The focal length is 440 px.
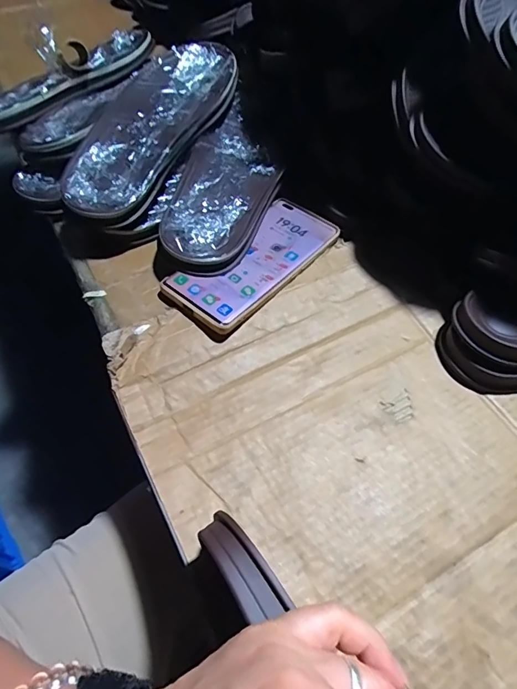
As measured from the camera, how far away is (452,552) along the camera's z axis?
11.02 inches

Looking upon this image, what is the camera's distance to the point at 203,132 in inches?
17.33

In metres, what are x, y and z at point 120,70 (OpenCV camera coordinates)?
(-0.168, -0.334, 0.533)

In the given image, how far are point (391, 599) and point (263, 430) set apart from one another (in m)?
0.132

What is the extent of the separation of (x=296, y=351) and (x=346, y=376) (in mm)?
45

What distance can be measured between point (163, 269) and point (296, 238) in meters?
0.126

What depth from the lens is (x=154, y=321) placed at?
35.3 centimetres

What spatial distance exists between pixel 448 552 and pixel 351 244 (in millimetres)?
270

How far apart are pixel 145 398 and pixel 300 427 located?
11.9 cm

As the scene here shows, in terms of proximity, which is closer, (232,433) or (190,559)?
(190,559)

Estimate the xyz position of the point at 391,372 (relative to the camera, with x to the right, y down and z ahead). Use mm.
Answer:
(108, 23, 356)

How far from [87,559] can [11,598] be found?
2.84 inches

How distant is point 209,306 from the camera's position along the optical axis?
35.3 centimetres

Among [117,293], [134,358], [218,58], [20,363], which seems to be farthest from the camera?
[20,363]

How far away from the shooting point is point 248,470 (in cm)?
30.6

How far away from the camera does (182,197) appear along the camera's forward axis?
38.8 centimetres

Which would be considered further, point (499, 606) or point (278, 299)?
point (278, 299)

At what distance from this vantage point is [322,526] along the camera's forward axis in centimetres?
28.3

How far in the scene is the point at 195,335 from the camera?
1.159 feet

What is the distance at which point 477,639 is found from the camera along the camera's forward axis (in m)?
0.255

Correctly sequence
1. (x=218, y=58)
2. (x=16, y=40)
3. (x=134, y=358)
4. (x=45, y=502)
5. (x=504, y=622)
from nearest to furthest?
(x=504, y=622) < (x=134, y=358) < (x=218, y=58) < (x=16, y=40) < (x=45, y=502)

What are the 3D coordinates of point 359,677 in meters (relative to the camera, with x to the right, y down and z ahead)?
(0.037, 0.123, 0.162)

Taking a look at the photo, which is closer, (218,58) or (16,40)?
(218,58)
